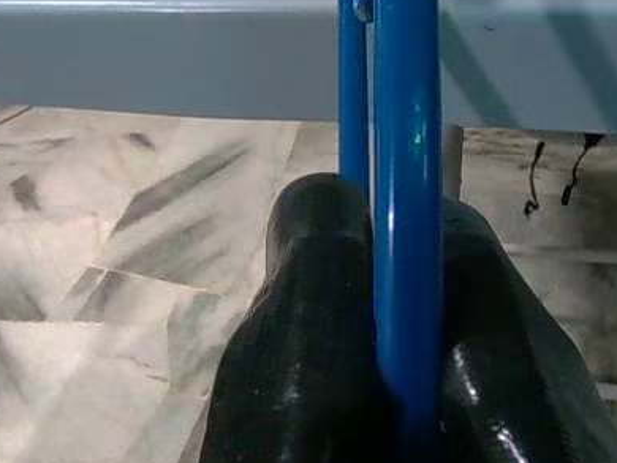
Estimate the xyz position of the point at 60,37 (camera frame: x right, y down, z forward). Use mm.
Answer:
(-92, -73, 238)

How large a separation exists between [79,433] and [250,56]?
2.937ft

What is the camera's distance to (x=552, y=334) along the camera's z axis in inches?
2.50

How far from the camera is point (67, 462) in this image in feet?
3.125

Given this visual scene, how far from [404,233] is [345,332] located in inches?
0.43

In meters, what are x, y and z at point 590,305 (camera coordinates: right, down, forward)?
(0.429, 0.113, 0.969)

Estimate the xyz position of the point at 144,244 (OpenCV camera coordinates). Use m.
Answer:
(-0.308, 0.022, 1.242)

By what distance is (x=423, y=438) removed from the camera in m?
0.060

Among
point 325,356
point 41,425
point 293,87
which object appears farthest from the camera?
point 41,425

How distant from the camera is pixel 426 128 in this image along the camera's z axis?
0.061 m

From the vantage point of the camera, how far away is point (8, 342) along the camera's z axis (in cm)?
112.6

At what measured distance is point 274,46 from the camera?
0.215 meters

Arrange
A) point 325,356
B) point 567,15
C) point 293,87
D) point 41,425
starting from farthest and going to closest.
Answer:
point 41,425 → point 293,87 → point 567,15 → point 325,356

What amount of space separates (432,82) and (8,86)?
9.53 inches

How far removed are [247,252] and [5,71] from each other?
3.050ft

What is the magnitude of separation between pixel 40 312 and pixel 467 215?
1200mm

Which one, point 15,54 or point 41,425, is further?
point 41,425

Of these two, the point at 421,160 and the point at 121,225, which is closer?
the point at 421,160

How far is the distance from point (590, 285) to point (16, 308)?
0.977m

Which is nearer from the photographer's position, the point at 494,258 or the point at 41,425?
the point at 494,258

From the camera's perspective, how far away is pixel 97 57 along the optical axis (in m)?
0.239

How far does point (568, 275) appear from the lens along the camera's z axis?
3.335ft

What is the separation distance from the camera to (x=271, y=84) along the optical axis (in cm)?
22.4
